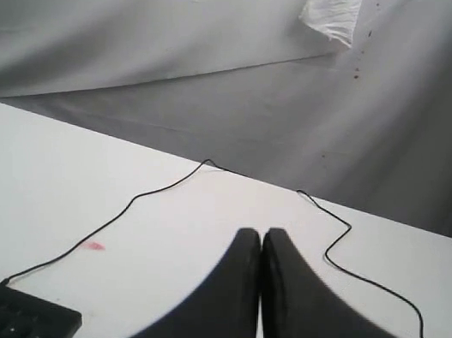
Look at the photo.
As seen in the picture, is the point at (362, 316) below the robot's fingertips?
Yes.
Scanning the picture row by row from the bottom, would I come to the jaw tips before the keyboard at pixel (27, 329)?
No.
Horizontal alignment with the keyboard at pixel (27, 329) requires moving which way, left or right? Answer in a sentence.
Measured against the claw, the keyboard at pixel (27, 329) lies left.
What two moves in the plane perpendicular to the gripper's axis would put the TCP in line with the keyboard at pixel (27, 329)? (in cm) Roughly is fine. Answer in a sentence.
To line the gripper up with the keyboard at pixel (27, 329) in its own frame, it should move 17 cm to the left and 16 cm down.
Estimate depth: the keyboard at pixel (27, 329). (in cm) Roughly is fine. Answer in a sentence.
From where the picture was taken, the keyboard at pixel (27, 329) is about 32 cm away.
